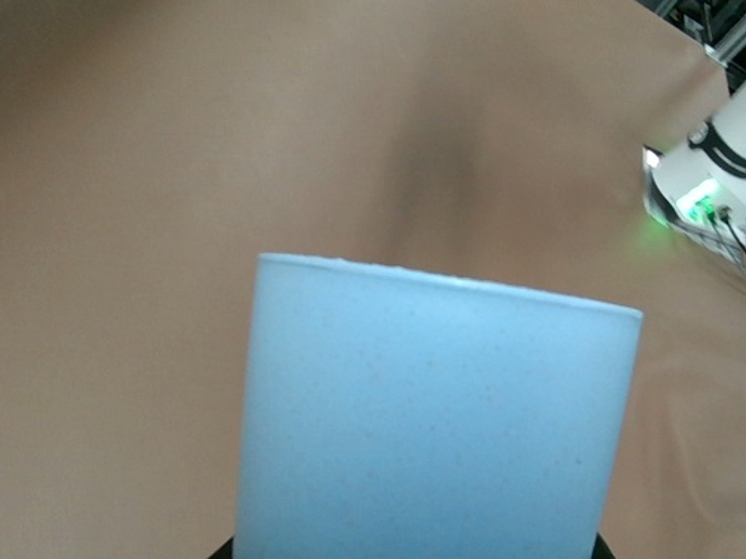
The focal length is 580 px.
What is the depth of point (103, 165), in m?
0.61
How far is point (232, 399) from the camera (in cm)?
54.4
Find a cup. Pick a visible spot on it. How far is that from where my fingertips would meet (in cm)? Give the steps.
Where the fingertips would meet: pixel (423, 518), depth ≈ 16.4 cm
Cup: pixel (433, 417), depth ≈ 8.6 cm
Forward = object depth - fingertip depth = 8.6 - 16.4 = -7.8 cm
Right of the fingertips ≈ 0.6 cm
Down from the fingertips ≈ -4.5 cm
Straight-line distance = √(forward² + right² + down²) = √((-7.8)² + 0.6² + (-4.5)²) = 9.0 cm
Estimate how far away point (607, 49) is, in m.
1.28
